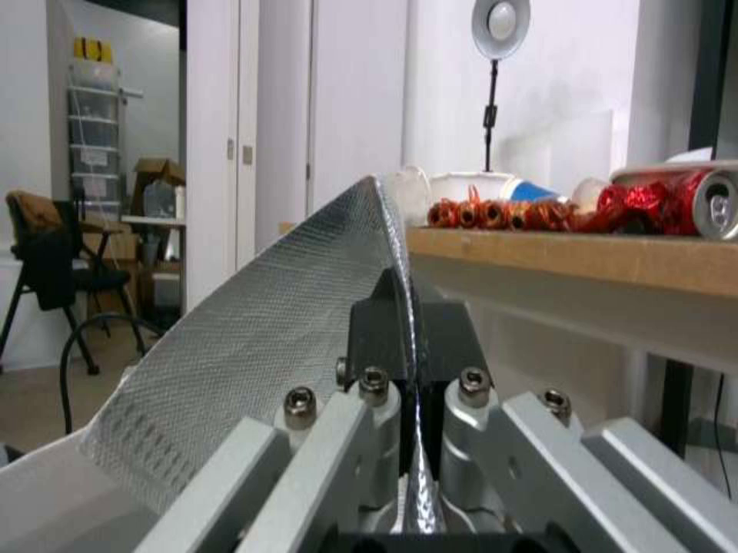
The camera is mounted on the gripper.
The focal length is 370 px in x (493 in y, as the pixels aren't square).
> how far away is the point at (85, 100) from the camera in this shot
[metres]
3.20 m
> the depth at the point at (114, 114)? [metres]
3.33 m
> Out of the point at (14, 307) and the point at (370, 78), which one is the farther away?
the point at (14, 307)
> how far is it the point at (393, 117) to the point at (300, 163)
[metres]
0.45 m
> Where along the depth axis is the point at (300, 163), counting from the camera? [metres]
1.44 m
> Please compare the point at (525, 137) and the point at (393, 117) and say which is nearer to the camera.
the point at (525, 137)
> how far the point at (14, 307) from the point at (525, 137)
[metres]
2.59 m
